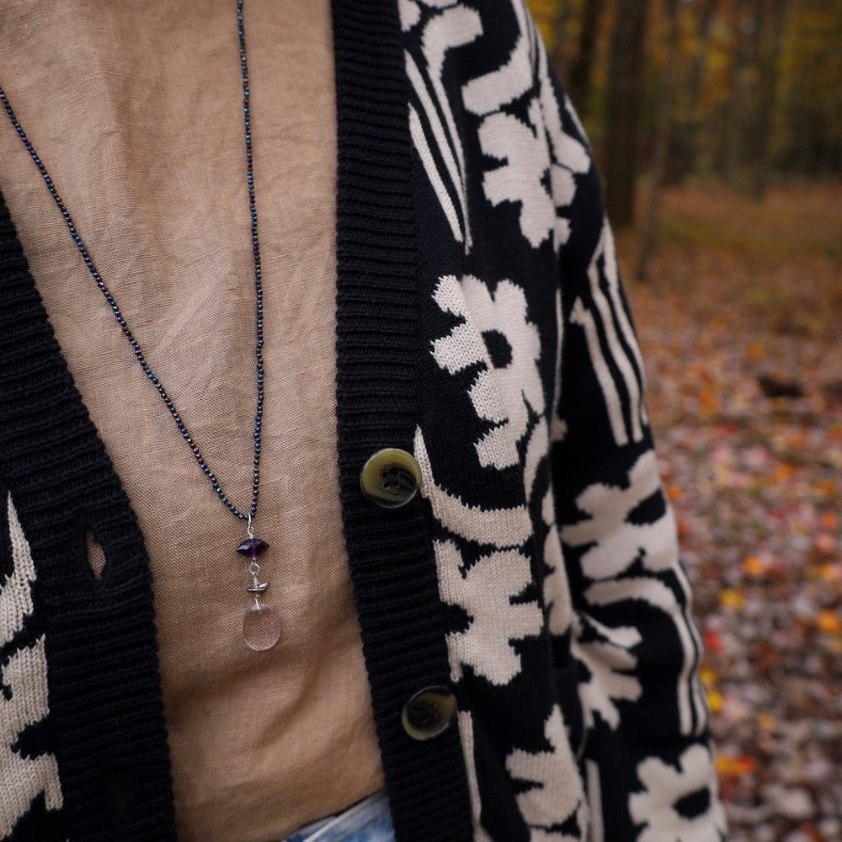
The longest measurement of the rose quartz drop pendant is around 0.050 m.
